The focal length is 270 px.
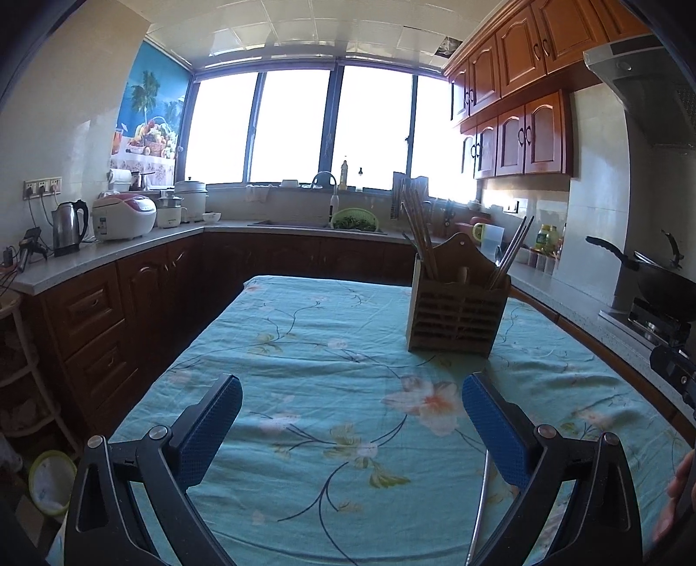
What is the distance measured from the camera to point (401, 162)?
6.468 feet

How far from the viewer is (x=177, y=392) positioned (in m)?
0.262

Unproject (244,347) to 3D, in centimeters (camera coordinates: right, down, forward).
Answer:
(-16.1, 7.4, 38.7)

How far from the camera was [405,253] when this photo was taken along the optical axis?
1.576 meters

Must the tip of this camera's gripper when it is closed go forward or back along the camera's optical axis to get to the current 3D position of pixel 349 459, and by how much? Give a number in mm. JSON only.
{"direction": "forward", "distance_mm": 84}

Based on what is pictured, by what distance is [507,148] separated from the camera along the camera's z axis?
4.198 feet

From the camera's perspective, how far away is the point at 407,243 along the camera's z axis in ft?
5.102

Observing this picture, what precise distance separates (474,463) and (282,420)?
0.197 metres

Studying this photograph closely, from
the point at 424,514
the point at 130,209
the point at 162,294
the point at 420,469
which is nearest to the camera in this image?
the point at 424,514

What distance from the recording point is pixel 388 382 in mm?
337

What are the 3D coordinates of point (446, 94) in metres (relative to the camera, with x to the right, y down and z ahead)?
(0.850, -1.797, 1.785)

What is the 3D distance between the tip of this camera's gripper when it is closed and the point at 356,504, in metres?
0.131

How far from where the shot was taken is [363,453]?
0.731 ft

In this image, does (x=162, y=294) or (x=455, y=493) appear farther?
(x=162, y=294)

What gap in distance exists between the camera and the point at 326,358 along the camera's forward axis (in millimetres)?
379

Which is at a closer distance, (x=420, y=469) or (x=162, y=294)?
(x=420, y=469)

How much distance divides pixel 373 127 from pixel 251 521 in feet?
7.617

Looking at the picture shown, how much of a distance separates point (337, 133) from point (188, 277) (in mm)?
1533

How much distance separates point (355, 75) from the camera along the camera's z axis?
1.681 meters

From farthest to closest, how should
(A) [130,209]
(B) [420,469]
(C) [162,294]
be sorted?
(C) [162,294], (A) [130,209], (B) [420,469]

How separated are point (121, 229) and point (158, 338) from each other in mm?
546

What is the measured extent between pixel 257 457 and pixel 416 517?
14.5cm

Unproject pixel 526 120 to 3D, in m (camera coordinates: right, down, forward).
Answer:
(0.977, -0.986, 1.019)

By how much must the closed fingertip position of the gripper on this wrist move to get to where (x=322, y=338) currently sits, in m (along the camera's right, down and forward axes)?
(-0.045, 0.030, 0.305)

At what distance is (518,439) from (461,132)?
2.457 m

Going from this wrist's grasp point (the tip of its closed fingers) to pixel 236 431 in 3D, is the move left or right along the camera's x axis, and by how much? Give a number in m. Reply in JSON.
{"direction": "left", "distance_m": 0.112}
